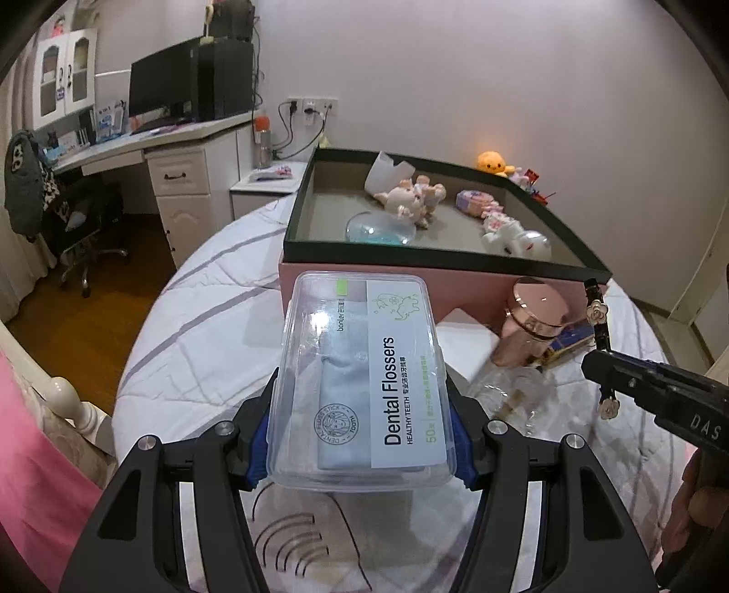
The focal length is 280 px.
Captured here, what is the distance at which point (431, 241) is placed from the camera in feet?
0.889

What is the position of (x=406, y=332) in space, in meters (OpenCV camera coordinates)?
(0.018, 0.012, 0.103)

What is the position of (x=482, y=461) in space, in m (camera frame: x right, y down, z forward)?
(0.035, 0.045, 0.064)

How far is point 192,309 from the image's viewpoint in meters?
0.173

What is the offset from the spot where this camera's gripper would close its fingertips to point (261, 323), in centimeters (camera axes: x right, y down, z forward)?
(-6.2, -2.0, 4.4)

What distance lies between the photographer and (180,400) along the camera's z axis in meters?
0.124

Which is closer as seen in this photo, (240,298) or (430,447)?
(430,447)

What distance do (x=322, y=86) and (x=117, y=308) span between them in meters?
1.462

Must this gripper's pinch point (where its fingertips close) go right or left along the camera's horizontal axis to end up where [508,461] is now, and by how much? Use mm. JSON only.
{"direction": "right", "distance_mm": 41}

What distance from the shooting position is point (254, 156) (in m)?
1.156

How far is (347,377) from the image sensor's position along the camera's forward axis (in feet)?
0.292

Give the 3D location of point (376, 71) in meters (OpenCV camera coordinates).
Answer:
(0.085, -1.031, 0.953)

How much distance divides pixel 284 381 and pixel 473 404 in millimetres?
64

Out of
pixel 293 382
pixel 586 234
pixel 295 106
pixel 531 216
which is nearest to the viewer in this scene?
pixel 293 382

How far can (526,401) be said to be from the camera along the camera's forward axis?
14.9cm

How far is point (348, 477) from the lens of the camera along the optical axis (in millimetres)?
70

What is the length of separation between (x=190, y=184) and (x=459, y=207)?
0.974m

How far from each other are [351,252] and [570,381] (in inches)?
7.37

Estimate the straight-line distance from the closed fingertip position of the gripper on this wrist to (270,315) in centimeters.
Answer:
7.9

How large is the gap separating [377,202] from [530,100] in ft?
4.292

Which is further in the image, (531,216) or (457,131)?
(457,131)

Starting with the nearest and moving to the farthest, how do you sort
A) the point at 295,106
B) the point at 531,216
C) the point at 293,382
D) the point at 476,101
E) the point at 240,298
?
the point at 293,382, the point at 240,298, the point at 531,216, the point at 476,101, the point at 295,106

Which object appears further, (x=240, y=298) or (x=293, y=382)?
(x=240, y=298)

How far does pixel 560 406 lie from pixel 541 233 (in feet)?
0.721

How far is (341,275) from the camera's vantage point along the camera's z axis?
12.1 centimetres

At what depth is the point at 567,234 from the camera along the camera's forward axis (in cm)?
23.8

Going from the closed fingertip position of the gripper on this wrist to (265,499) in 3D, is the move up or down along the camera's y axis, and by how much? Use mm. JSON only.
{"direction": "down", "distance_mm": 54}
